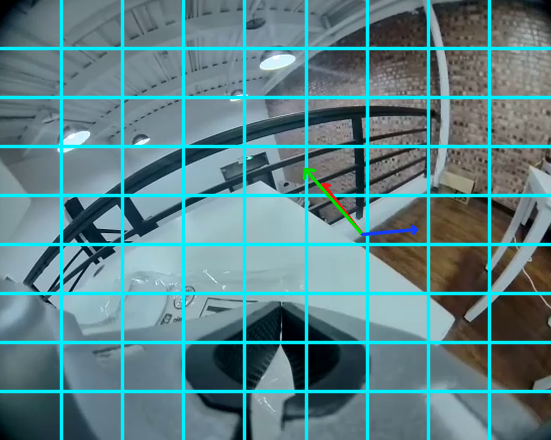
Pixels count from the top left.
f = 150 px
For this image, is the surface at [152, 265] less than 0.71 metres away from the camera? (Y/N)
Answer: Y
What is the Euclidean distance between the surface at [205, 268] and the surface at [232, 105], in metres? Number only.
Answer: 6.09
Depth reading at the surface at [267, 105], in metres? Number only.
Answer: 5.14
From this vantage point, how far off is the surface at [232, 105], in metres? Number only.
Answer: 4.54
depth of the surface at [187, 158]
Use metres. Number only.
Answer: 0.61
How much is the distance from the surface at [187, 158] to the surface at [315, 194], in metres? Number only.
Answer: 4.72
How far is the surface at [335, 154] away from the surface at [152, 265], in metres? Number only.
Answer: 3.87
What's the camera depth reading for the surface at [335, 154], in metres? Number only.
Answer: 3.34
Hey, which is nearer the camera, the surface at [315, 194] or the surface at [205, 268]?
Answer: surface at [205, 268]
